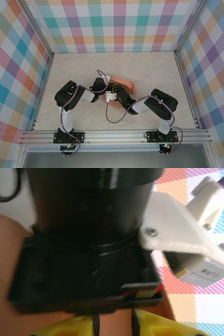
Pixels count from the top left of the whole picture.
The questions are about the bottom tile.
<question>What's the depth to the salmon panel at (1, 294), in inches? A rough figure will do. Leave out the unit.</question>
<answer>4</answer>
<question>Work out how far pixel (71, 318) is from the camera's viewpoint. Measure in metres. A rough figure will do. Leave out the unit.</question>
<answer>0.08</answer>
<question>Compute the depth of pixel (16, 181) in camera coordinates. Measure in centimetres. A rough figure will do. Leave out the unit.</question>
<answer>13</answer>
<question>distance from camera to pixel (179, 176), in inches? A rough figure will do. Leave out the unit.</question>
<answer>19</answer>
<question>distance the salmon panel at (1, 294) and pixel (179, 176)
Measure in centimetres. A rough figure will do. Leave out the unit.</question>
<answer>54</answer>
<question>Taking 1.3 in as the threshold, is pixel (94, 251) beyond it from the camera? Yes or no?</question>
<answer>yes</answer>
